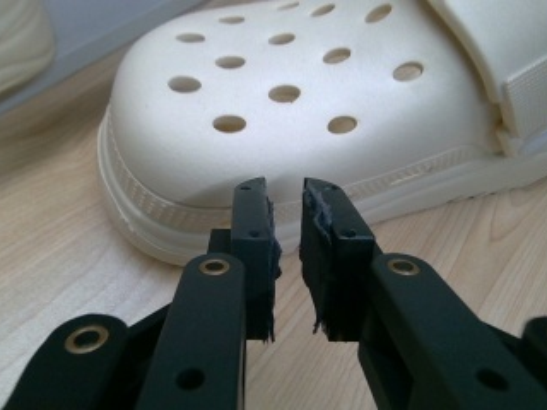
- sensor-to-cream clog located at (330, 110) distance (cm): 11.9
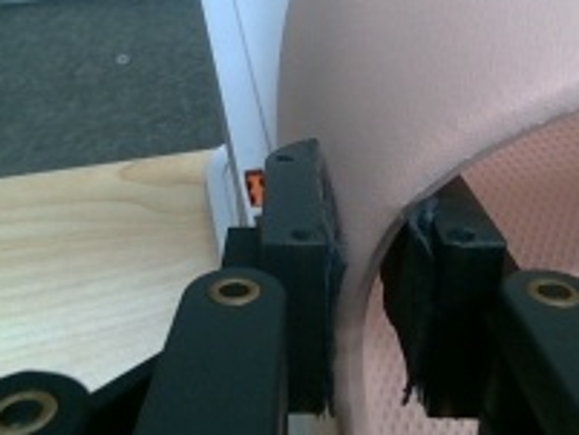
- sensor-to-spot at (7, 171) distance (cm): 98.9
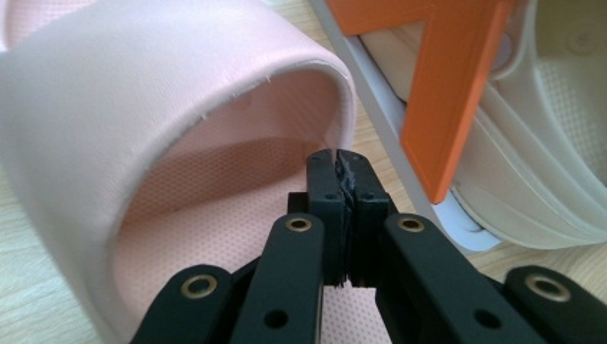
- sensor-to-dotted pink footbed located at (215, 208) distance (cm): 13.5
